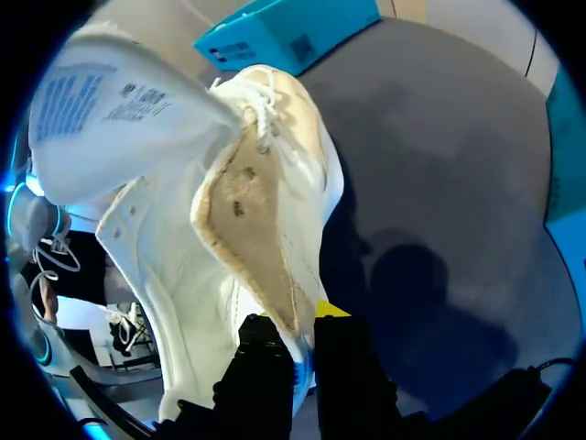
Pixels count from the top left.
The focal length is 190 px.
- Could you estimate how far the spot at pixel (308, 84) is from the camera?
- around 23.8 cm
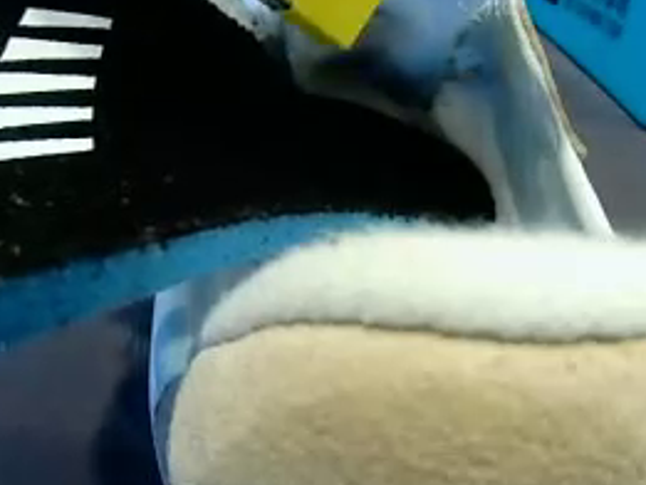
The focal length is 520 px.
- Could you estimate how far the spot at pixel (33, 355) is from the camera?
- around 17.3 cm
